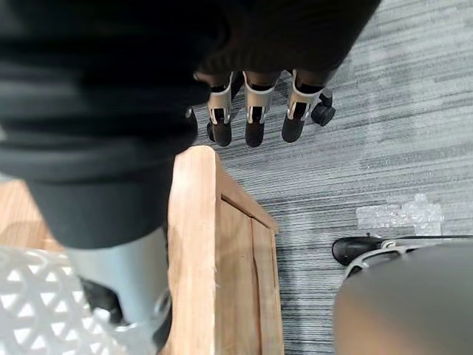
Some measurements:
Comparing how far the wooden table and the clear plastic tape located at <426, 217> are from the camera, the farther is the clear plastic tape.
